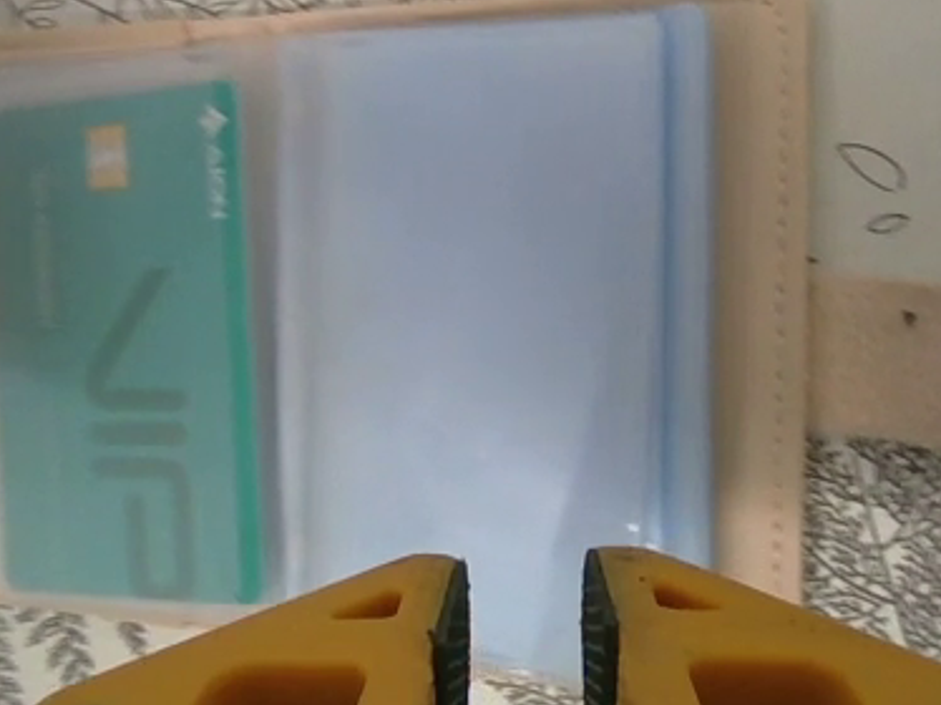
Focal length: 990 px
[request] Is the claim 'the teal credit card at [116, 343] is not on the right side of the photo' correct?
A. yes
B. no
[reply] A.
[request] Suppose a sheet of paper hides the photo's right half. Would most of the teal credit card at [116, 343] be hidden?
A. yes
B. no
[reply] B.
